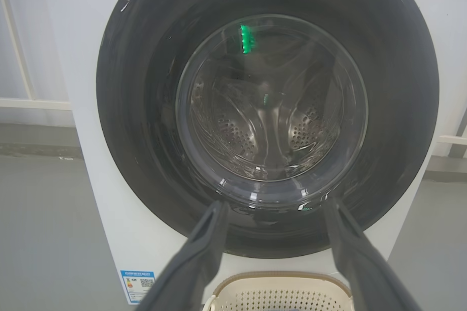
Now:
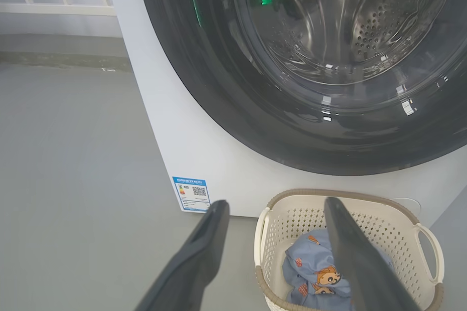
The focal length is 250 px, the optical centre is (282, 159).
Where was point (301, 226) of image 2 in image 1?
[250, 309]
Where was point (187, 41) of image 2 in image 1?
[141, 158]
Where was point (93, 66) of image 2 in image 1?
[49, 155]
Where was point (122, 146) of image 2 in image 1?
[70, 237]
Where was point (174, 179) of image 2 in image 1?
[122, 272]
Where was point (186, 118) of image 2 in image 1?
[138, 215]
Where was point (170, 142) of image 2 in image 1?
[121, 237]
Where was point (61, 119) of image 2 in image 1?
[8, 210]
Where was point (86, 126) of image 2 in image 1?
[33, 217]
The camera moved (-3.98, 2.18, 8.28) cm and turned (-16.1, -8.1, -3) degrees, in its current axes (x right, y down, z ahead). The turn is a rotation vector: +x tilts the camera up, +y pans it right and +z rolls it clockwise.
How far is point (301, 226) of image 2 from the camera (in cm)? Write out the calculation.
Match in image 1: (250, 309)
Lens distortion: small
With the camera's turn undone = (250, 309) rotated by (16.1, 8.1, 3) degrees = (282, 224)
Shift in x = 282 - 301 = -19 px
Pixels from centre = 282 - 282 = 0 px
Depth = (focal length × move right - pixels from centre × move ahead) / shift = (250 × (-3.98) - 0 × 8.28) / (-19) = (-995 - 0) / (-19) = -995 / (-19) = 52.4 cm
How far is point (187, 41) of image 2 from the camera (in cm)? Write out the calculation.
Match in image 1: (141, 158)
Lens distortion: small
With the camera's turn undone = (141, 158) rotated by (16.1, 8.1, 3) degrees = (182, 82)
Shift in y = 82 - 41 = 41 px
Pixels from centre = 82 - 159 = -77 px
Depth = (focal length × move down - pixels from centre × move ahead) / shift = (250 × 2.18 - (-77) × 8.28) / 41 = (545 - (-637.56)) / 41 = 1182.56 / 41 = 28.8 cm
